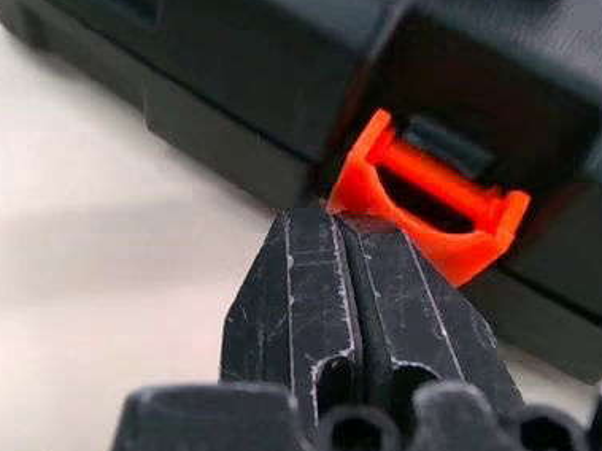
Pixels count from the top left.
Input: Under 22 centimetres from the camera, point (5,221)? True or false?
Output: true
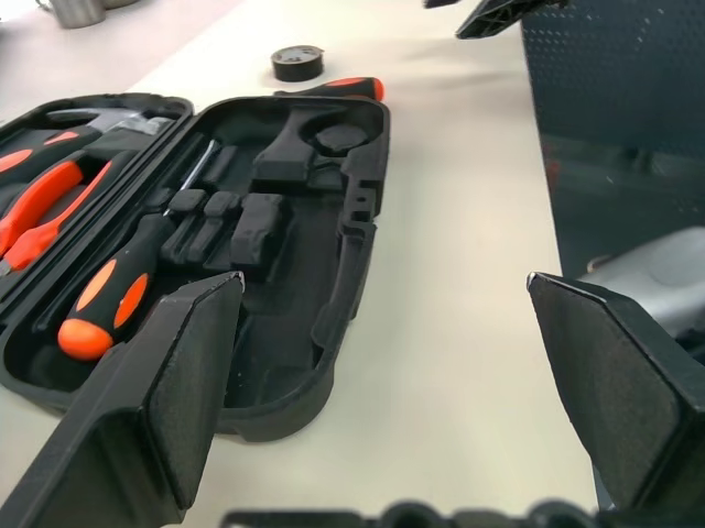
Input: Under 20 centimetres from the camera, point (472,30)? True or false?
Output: false
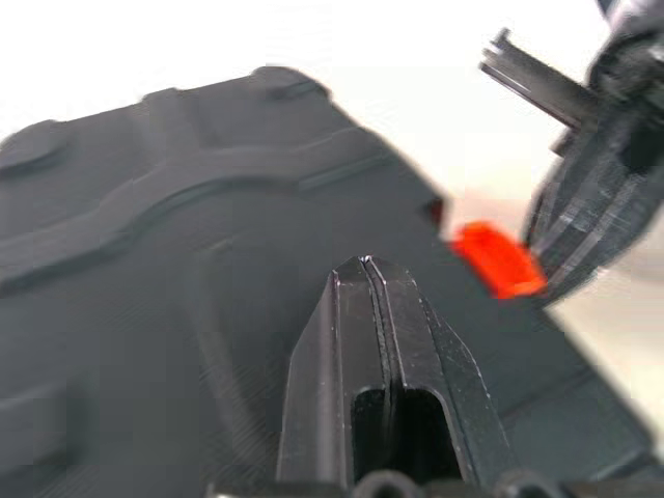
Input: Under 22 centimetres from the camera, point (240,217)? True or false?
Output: true
